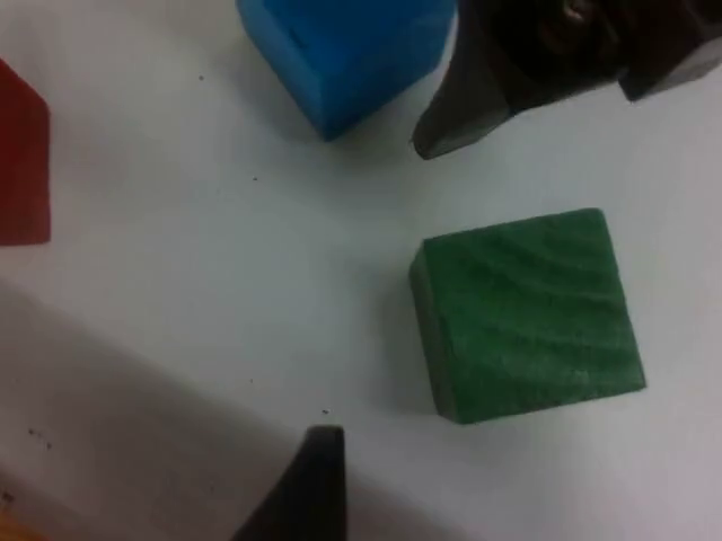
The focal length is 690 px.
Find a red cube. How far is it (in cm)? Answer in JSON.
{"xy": [23, 169], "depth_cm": 22.4}
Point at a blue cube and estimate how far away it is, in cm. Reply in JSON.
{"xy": [340, 51], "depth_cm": 18.9}
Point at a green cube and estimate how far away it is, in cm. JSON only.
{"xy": [527, 317], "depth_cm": 17.5}
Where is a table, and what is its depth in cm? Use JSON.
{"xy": [227, 283], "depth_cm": 22.7}
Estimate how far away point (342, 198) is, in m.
0.231
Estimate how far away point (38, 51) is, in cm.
24.0
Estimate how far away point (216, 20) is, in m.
0.242
